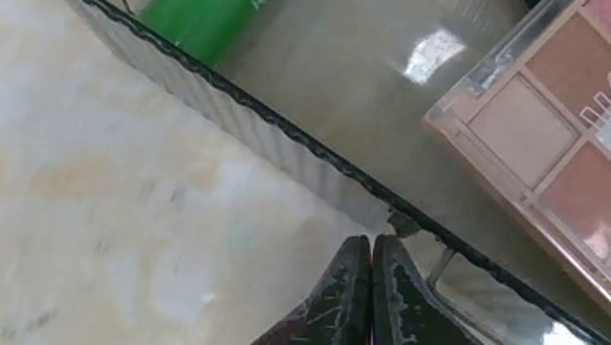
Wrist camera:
> Need depth of the point at (x=80, y=207) from the camera. Tell me briefly.
In camera coordinates, the point at (x=80, y=207) has a depth of 17.2cm.
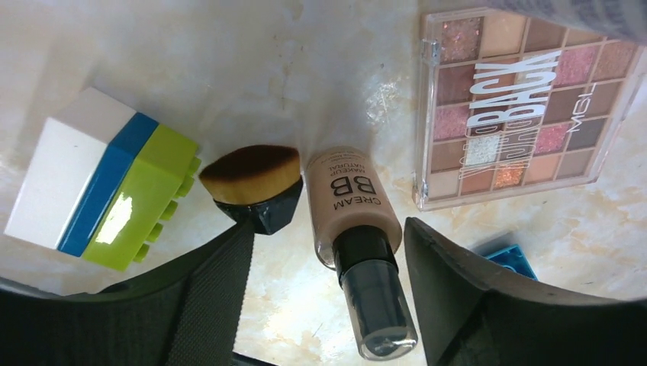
> Need depth of the point at (x=342, y=66) from the camera. Tell me briefly.
In camera coordinates, the point at (x=342, y=66) has a depth of 14.5cm.
